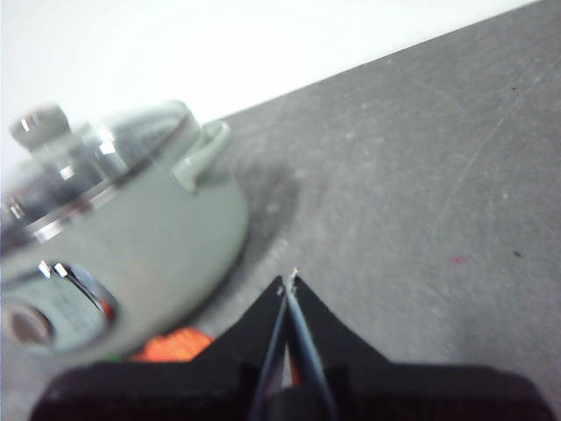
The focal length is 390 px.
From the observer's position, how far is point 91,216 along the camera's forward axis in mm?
274

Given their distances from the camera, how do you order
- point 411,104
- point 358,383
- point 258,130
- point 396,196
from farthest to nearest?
point 258,130 → point 411,104 → point 396,196 → point 358,383

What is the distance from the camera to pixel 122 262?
0.290 meters

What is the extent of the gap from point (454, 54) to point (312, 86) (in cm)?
26.1

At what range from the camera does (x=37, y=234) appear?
266mm

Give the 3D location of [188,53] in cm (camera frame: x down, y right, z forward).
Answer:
(-30.5, -19.3, 77.9)

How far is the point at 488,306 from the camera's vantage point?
24.4cm

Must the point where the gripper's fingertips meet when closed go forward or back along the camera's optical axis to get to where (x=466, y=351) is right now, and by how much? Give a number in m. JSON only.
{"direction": "forward", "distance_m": 0.093}

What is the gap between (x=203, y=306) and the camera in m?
0.359

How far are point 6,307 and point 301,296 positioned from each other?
26.8 centimetres

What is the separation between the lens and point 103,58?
2.649 feet

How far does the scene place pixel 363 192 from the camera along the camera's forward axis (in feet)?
1.308

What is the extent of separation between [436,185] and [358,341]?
0.301 meters

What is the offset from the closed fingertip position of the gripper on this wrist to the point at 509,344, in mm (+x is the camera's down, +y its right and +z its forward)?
(49, 123, 87)

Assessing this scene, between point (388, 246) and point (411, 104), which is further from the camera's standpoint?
point (411, 104)

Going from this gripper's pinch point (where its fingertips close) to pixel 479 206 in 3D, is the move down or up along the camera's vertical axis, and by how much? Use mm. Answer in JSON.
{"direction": "up", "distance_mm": 28}

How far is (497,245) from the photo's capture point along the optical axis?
278 mm

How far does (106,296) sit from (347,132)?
1.185ft

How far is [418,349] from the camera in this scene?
24.0 centimetres

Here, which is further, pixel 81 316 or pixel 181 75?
pixel 181 75

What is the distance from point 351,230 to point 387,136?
0.549ft

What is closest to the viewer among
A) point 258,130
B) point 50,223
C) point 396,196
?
point 50,223

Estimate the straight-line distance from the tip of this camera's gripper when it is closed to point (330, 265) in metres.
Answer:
0.203

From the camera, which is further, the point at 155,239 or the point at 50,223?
the point at 155,239

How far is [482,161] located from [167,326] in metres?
0.311

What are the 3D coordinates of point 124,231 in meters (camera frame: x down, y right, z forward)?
(0.016, -0.118, 0.287)

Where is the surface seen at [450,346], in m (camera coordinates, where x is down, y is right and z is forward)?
(0.080, 0.095, 0.233)
